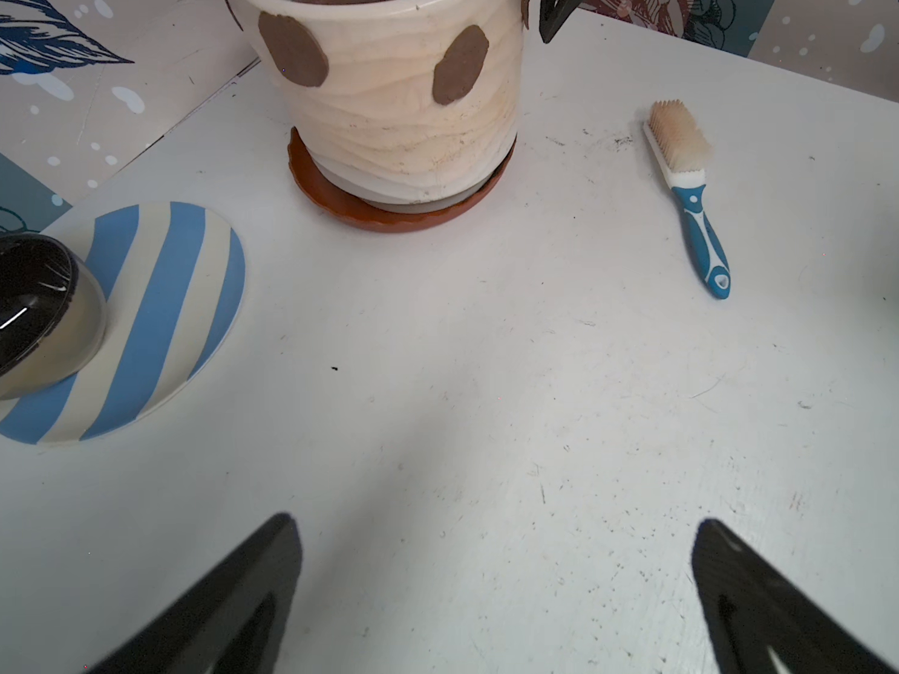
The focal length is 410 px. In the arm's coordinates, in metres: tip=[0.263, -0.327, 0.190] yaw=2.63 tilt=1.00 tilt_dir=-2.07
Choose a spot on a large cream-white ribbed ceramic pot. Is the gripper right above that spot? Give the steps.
Large cream-white ribbed ceramic pot: at (403, 110)
Spot straight below the gripper: (508, 550)
Gap right in the image ≈ -0.059 m
Gap up in the image ≈ 0.220 m
Image right, in the arm's axes = (cos(yaw), sin(yaw)) = (cos(2.63), sin(2.63)) = (-0.872, 0.490)
Image up, in the arm's axes = (-sin(yaw), cos(yaw)) = (-0.490, -0.872)
Move = gap right × image right + gap up × image up = -0.059 × (-0.872, 0.490) + 0.220 × (-0.490, -0.872) = (-0.056, -0.221) m
Target = tip + move = (0.263, -0.327) + (-0.056, -0.221) = (0.207, -0.548) m
Length of the move = √((-0.056)² + (-0.221)²) = 0.228 m
Lined up (within 0.02 m)? 0.228 ≥ 0.02, so no
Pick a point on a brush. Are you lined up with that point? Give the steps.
Brush: at (681, 149)
Spot straight below the gripper: (508, 550)
Gap right in the image ≈ 0.158 m
Gap up in the image ≈ 0.286 m
Image right, in the arm's axes = (cos(yaw), sin(yaw)) = (cos(2.63), sin(2.63)) = (-0.872, 0.490)
Image up, in the arm's axes = (-sin(yaw), cos(yaw)) = (-0.490, -0.872)
Move = gap right × image right + gap up × image up = 0.158 × (-0.872, 0.490) + 0.286 × (-0.490, -0.872) = (-0.278, -0.172) m
Target = tip + move = (0.263, -0.327) + (-0.278, -0.172) = (-0.015, -0.499) m
Length of the move = √((-0.278)² + (-0.172)²) = 0.327 m
Lined up (within 0.02 m)? 0.327 ≥ 0.02, so no
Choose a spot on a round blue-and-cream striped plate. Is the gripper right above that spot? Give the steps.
Round blue-and-cream striped plate: at (161, 252)
Spot straight below the gripper: (508, 550)
Gap right in the image ≈ -0.299 m
Gap up in the image ≈ 0.214 m
Image right, in the arm's axes = (cos(yaw), sin(yaw)) = (cos(2.63), sin(2.63)) = (-0.872, 0.490)
Image up, in the arm's axes = (-sin(yaw), cos(yaw)) = (-0.490, -0.872)
Move = gap right × image right + gap up × image up = -0.299 × (-0.872, 0.490) + 0.214 × (-0.490, -0.872) = (0.156, -0.333) m
Target = tip + move = (0.263, -0.327) + (0.156, -0.333) = (0.419, -0.660) m
Length of the move = √(0.156² + (-0.333)²) = 0.368 m
Lined up (within 0.02 m)? 0.368 ≥ 0.02, so no
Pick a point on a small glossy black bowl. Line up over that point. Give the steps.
Small glossy black bowl: at (16, 304)
Spot straight below the gripper: (508, 550)
Gap right in the image ≈ -0.357 m
Gap up in the image ≈ 0.147 m
Image right, in the arm's axes = (cos(yaw), sin(yaw)) = (cos(2.63), sin(2.63)) = (-0.872, 0.490)
Image up, in the arm's axes = (-sin(yaw), cos(yaw)) = (-0.490, -0.872)
Move = gap right × image right + gap up × image up = -0.357 × (-0.872, 0.490) + 0.147 × (-0.490, -0.872) = (0.239, -0.303) m
Target = tip + move = (0.263, -0.327) + (0.239, -0.303) = (0.502, -0.630) m
Length of the move = √(0.239² + (-0.303)²) = 0.386 m
Lined up to begin with (within 0.02 m)? 0.386 ≥ 0.02, so no
